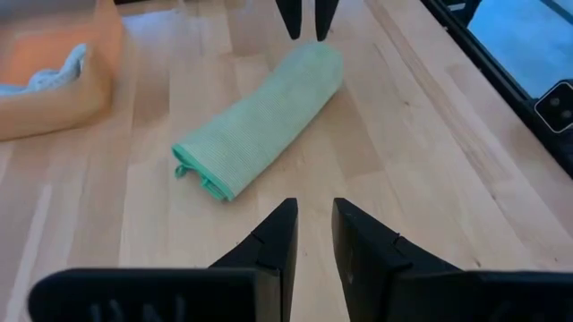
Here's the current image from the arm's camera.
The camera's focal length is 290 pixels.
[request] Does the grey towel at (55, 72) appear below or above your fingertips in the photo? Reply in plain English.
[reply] The grey towel at (55, 72) appears above the fingertips in the photo.
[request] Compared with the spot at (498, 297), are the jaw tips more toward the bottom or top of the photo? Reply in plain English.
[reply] The jaw tips are nearer the top of the photo than the spot at (498, 297).
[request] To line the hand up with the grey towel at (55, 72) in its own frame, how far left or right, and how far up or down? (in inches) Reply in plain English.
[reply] The alignment correction needed for the grey towel at (55, 72) in the gripper frame is 11.6 inches to the left and 1.6 inches up.
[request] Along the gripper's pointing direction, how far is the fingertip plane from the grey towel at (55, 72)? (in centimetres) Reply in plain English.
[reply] Moving straight along its axis, the tool tip reaches the level of the grey towel at (55, 72) after 26.7 centimetres.
